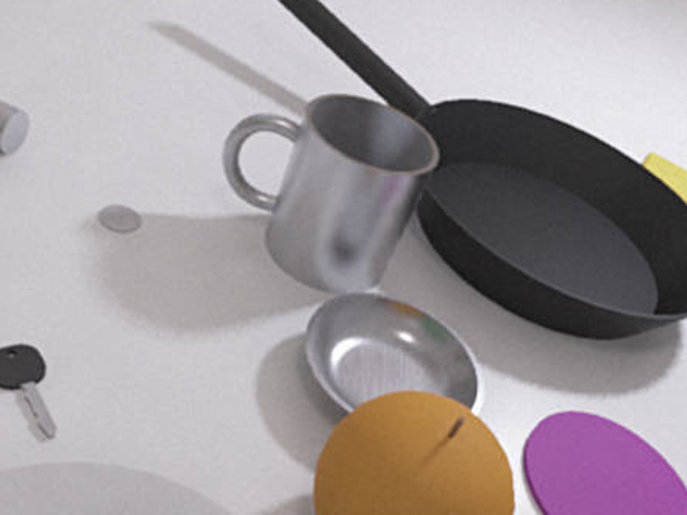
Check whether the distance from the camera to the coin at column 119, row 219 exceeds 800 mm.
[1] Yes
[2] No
2
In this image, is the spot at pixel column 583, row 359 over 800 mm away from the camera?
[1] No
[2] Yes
1
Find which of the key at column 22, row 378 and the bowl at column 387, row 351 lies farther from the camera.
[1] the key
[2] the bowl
2
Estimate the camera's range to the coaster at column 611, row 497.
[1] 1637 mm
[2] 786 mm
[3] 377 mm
3
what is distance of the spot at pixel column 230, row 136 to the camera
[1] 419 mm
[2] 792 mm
1
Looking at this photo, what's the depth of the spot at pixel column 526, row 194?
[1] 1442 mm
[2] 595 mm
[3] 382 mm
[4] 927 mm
2
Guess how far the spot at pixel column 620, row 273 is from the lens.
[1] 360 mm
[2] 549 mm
2
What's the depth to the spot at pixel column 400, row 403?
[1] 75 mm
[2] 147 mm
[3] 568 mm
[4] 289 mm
4
